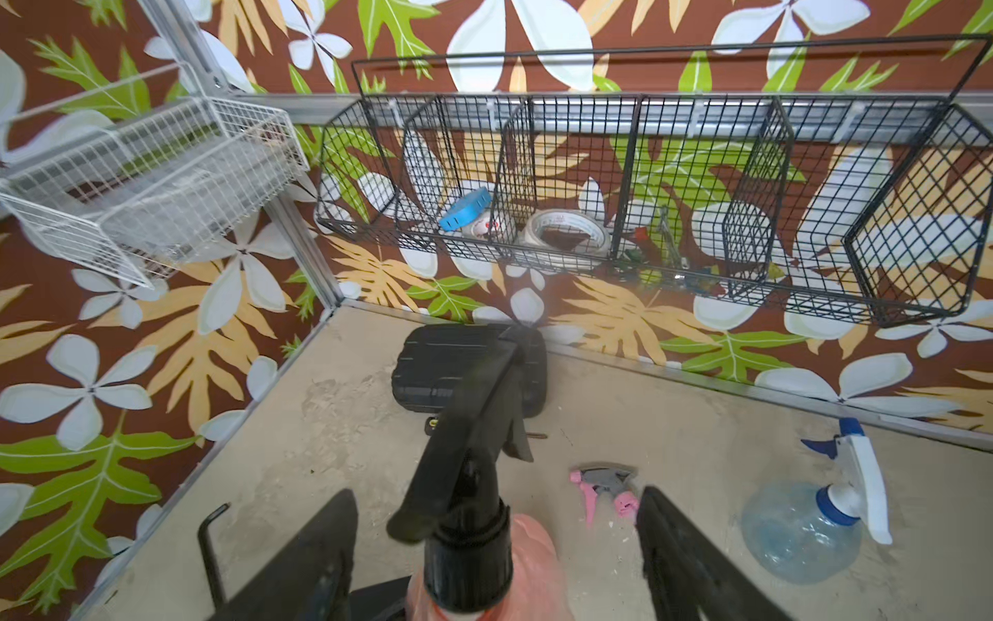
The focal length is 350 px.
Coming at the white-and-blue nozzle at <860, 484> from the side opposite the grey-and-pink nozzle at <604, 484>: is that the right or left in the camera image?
right

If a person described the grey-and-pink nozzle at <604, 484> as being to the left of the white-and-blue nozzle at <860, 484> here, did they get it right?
yes

